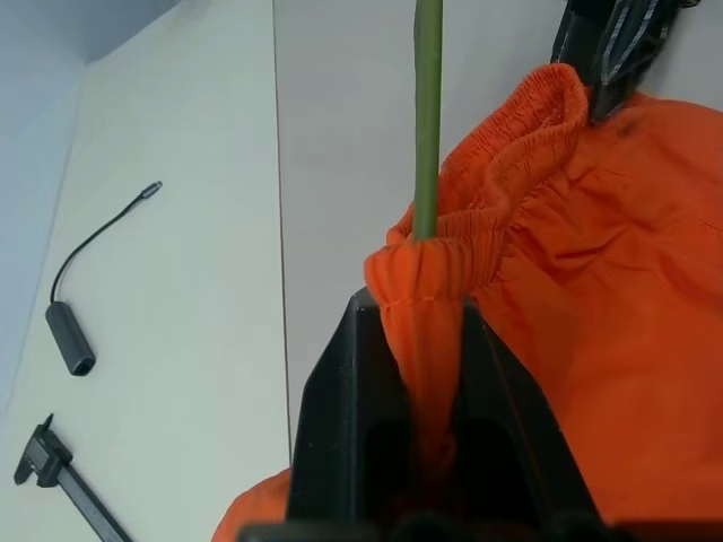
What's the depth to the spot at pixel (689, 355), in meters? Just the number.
0.183
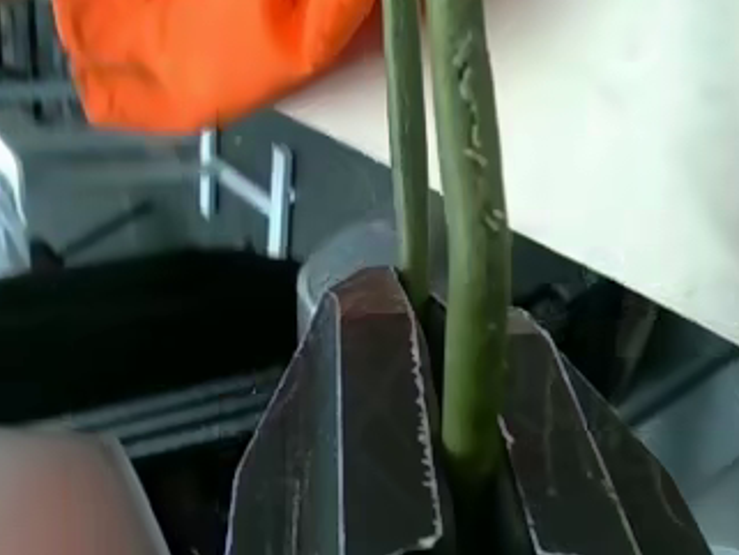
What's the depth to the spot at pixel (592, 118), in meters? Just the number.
0.163
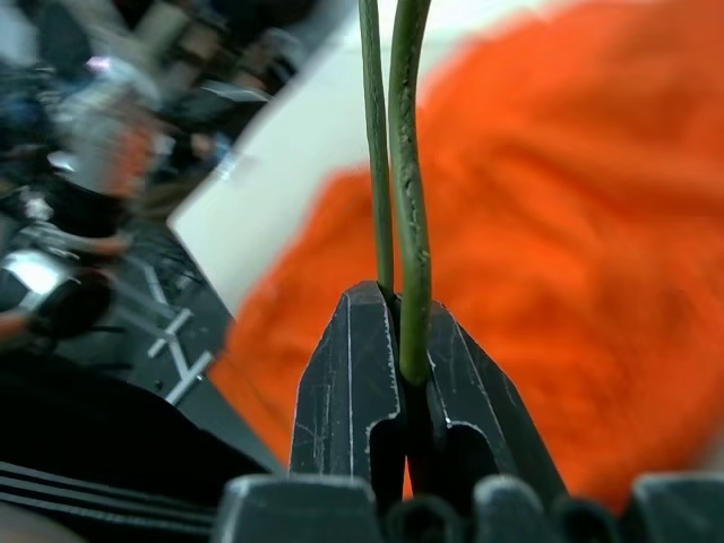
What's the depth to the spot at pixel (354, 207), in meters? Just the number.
0.373
